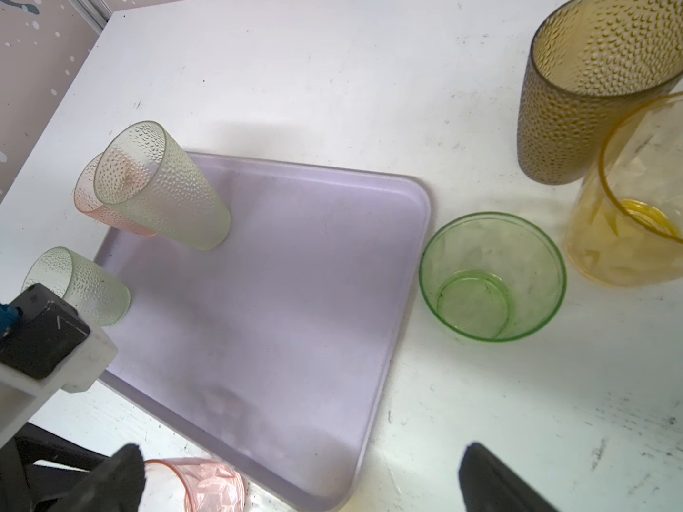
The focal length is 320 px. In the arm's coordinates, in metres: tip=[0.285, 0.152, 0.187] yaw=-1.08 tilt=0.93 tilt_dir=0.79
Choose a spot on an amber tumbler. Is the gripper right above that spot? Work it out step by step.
Amber tumbler: pixel (614, 49)
Going straight down, the gripper lands at: (384, 435)
Offset right in the picture ≈ 0.180 m
Offset up in the picture ≈ 0.217 m
Picture right, in the arm's axes = (cos(yaw), sin(yaw)) = (cos(-1.08), sin(-1.08)) = (0.471, -0.882)
Picture up, in the arm's axes = (-sin(yaw), cos(yaw)) = (0.882, 0.471)
Move = offset right * picture right + offset up * picture up = 0.180 * (0.471, -0.882) + 0.217 * (0.882, 0.471) = (0.276, -0.057) m
Target = tip + move = (0.285, 0.152) + (0.276, -0.057) = (0.561, 0.095) m
Length of the move = sqrt(0.276^2 + (-0.057)^2) = 0.282 m
Lined up (within 0.02 m)? 0.282 >= 0.02, so no
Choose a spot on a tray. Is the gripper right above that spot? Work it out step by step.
Tray: pixel (255, 335)
Going straight down, the gripper lands at: (384, 435)
Offset right in the picture ≈ -0.112 m
Offset up in the picture ≈ 0.080 m
Picture right, in the arm's axes = (cos(yaw), sin(yaw)) = (cos(-1.08), sin(-1.08)) = (0.471, -0.882)
Picture up, in the arm's axes = (-sin(yaw), cos(yaw)) = (0.882, 0.471)
Move = offset right * picture right + offset up * picture up = -0.112 * (0.471, -0.882) + 0.080 * (0.882, 0.471) = (0.018, 0.136) m
Target = tip + move = (0.285, 0.152) + (0.018, 0.136) = (0.303, 0.288) m
Length of the move = sqrt(0.018^2 + 0.136^2) = 0.137 m
Lined up (within 0.02 m)? 0.137 >= 0.02, so no
